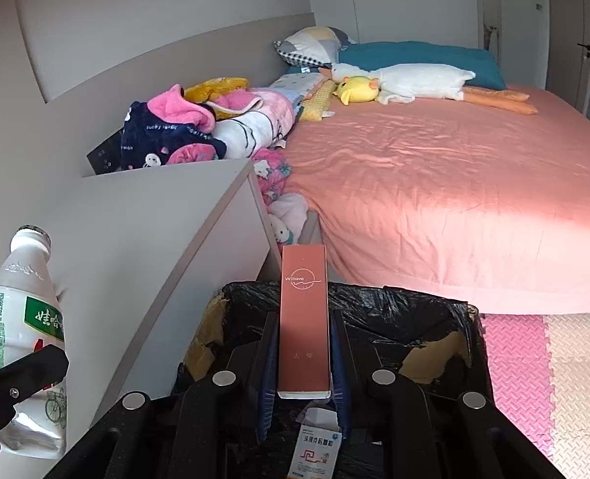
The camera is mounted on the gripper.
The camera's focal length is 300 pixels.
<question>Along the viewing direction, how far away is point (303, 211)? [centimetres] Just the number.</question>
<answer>78.2</answer>
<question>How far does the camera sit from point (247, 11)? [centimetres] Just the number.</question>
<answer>122.6</answer>
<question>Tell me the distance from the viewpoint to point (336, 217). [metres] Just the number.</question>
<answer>0.825</answer>
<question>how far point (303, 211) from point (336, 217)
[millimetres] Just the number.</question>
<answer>103</answer>
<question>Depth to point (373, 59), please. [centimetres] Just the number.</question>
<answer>147.0</answer>
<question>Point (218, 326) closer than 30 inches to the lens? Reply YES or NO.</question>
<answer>YES.</answer>
